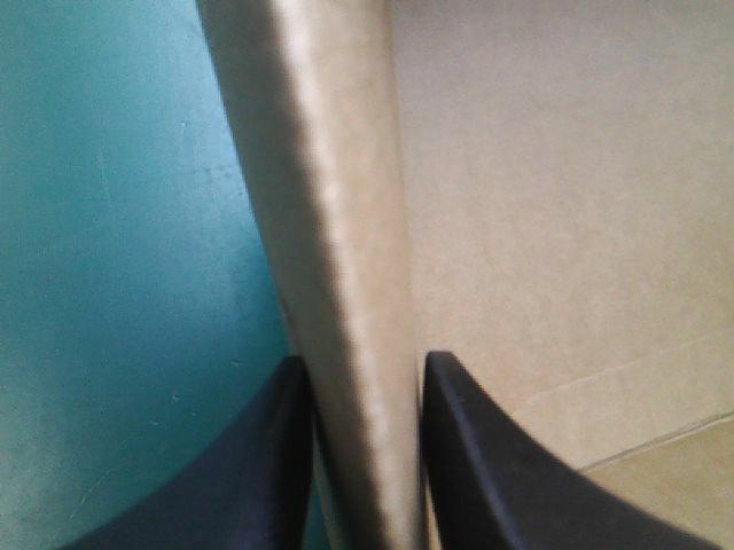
Prompt: what is distance of point (76, 282) to the camera
Response: 263 mm

Prompt: Not the pixel distance, the real one: how far is point (278, 409) from point (59, 88)?
Response: 245 mm

Prompt: Given point (250, 299) and point (278, 409), return the one closer to the camera.
Response: point (278, 409)

